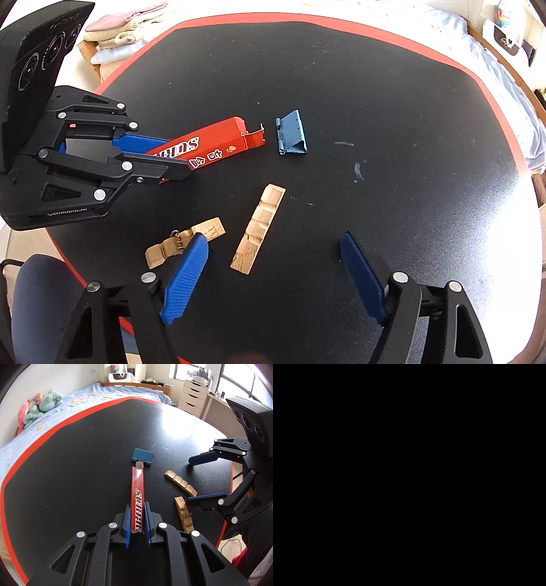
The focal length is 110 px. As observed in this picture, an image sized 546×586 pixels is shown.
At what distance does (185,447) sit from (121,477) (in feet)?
0.49

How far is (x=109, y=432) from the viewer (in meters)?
0.21

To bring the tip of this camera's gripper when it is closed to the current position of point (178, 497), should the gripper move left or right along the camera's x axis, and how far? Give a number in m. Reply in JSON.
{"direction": "right", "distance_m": 0.058}

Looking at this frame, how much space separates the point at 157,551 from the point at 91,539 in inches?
3.07

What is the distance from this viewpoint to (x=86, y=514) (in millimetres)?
118

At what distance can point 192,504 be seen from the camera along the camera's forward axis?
0.12m

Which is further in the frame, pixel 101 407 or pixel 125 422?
pixel 101 407

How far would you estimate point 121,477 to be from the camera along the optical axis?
15.1 cm

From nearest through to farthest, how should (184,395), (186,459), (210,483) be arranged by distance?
(210,483) → (186,459) → (184,395)

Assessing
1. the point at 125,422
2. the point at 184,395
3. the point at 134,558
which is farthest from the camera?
the point at 184,395

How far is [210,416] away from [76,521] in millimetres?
2208

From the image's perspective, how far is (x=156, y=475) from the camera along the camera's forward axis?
0.16 metres

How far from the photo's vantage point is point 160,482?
0.15 metres

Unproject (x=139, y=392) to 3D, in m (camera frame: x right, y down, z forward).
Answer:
(0.016, -0.796, 0.715)

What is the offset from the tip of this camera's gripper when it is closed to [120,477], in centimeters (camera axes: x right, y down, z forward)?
(-2.4, -3.7, 2.0)

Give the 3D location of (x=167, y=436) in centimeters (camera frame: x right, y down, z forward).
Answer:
(6.7, -9.8, 21.6)

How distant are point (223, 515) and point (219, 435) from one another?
1.117ft

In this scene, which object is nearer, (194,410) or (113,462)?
(113,462)

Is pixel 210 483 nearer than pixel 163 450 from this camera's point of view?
Yes

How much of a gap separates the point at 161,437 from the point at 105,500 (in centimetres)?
17.2

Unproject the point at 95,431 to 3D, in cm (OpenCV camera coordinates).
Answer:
(-9.8, -11.3, 21.4)

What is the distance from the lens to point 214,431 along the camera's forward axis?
27.6 cm

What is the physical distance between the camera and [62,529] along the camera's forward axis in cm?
10.2

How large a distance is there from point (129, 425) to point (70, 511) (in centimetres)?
21.9

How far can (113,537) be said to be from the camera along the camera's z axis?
0.07 meters

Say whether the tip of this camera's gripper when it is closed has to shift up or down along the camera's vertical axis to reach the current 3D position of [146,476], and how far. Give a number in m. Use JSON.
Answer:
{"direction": "up", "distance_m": 0.040}

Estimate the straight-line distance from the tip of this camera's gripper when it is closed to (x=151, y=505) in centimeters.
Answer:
1.7
